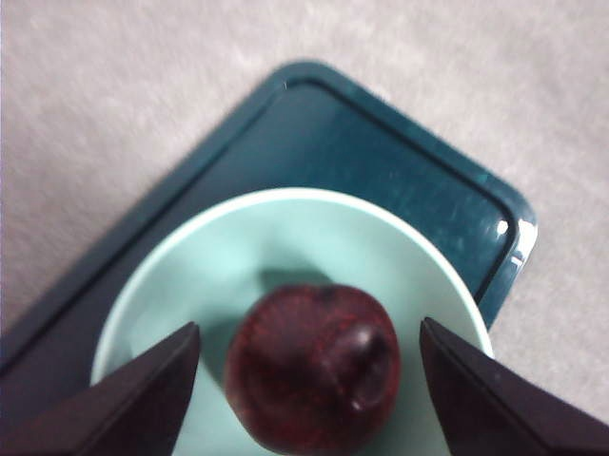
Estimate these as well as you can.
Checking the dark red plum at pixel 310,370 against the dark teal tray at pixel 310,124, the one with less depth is the dark red plum.
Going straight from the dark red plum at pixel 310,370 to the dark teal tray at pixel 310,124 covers 6 in.
